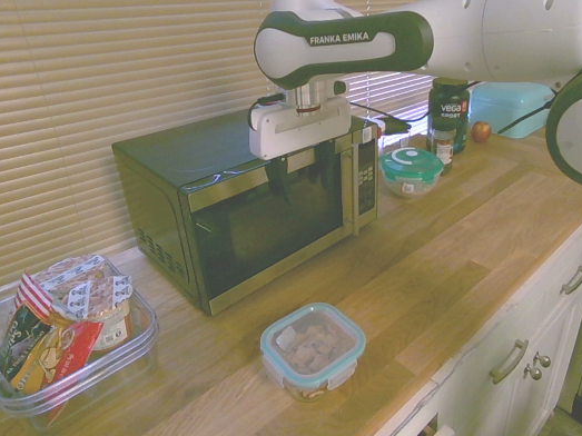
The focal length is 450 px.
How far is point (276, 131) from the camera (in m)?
0.703
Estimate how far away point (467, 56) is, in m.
0.460
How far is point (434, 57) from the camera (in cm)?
47.0
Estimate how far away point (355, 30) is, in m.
0.490
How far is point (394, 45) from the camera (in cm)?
47.3
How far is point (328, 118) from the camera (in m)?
0.776
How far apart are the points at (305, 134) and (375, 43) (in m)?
0.295
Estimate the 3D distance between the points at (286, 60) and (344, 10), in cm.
13.6
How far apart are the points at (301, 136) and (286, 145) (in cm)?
3.2
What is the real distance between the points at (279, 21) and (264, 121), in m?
0.178
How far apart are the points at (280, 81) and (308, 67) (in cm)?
5.4
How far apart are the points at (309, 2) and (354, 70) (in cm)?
19.4
